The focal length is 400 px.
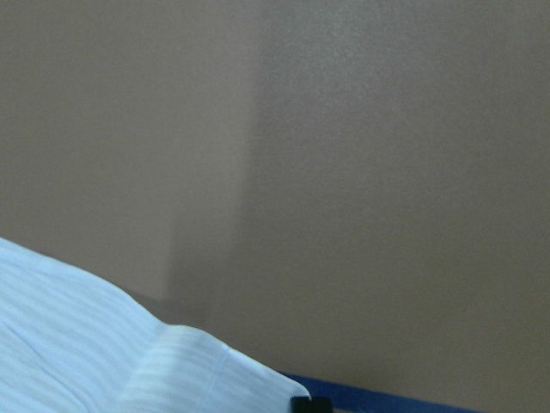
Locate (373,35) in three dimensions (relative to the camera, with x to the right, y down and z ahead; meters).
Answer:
(0.039, -0.068, 0.159)

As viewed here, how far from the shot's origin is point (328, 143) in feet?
0.523

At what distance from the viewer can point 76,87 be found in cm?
16.6

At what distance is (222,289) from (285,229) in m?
0.036

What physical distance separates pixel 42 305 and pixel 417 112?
17.1 cm

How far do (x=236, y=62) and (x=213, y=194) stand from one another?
2.16 inches

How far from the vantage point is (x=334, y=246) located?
15.9 centimetres

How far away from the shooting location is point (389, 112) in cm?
15.8

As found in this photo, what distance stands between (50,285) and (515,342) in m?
0.188

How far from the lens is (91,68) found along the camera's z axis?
16.6 centimetres

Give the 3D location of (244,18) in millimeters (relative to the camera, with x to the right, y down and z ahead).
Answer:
(-13, -76, 162)

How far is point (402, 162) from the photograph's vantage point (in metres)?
0.158

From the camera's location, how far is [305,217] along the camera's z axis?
160 millimetres

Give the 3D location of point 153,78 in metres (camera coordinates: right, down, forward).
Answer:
(-0.051, -0.052, 0.164)

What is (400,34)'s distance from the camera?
15.8 cm

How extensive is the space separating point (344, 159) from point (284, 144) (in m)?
0.025

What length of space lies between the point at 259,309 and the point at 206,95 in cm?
9.0

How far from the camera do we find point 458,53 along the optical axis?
157mm
